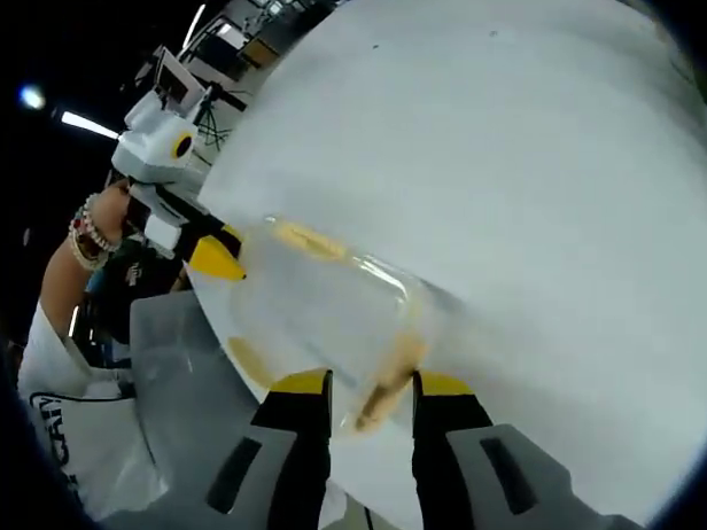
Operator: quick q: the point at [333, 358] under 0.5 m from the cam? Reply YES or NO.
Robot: YES
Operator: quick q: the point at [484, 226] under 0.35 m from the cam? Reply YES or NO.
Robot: YES
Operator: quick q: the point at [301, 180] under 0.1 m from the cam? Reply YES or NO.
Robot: NO
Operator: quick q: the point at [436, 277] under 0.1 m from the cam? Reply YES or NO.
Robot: NO
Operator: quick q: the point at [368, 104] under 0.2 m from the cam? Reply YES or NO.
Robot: NO
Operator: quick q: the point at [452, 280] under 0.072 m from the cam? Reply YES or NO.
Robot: NO
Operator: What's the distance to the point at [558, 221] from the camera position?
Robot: Roughly 0.131 m from the viewpoint.
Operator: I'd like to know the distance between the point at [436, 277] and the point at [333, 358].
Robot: Approximately 0.120 m.
